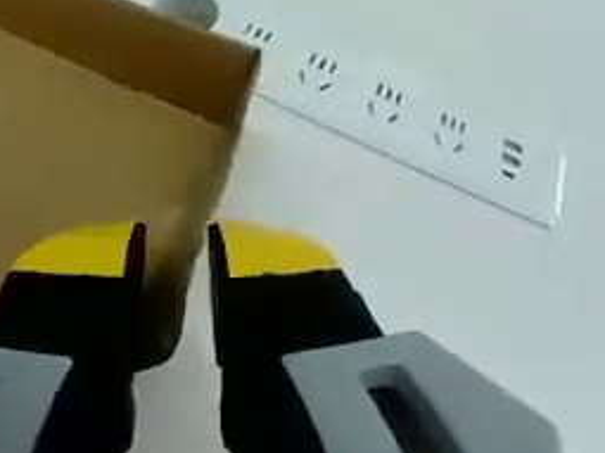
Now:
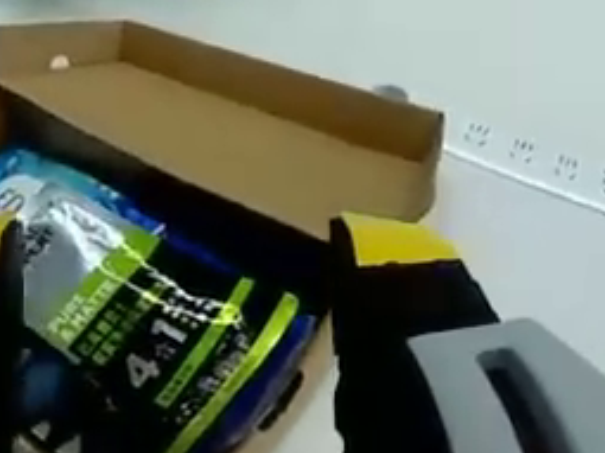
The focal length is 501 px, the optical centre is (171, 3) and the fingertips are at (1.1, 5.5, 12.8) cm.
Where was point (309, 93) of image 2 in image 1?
[88, 18]
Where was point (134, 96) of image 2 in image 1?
out of view
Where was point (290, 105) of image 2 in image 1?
[62, 33]
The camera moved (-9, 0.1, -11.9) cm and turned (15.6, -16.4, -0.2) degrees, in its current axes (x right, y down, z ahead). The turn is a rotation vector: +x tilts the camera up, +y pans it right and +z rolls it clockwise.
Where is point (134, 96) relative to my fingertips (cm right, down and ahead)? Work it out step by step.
In image 1: out of view, so can't triangulate
Estimated depth ≈ 37.9 cm
Right of the camera = (x − centre x) × depth / focal length = (134 − 171) × 37.9 / 501 = -2.8 cm
Down from the camera = (y − centre y) × depth / focal length = (96 − 3) × 37.9 / 501 = 7.0 cm
Offset = (right, down, depth) − fingertips = (-2.8, 7.0, 37.9) − (1.1, 5.5, 12.8) = (-3.9, 1.5, 25.1) cm
Between the fingers? no
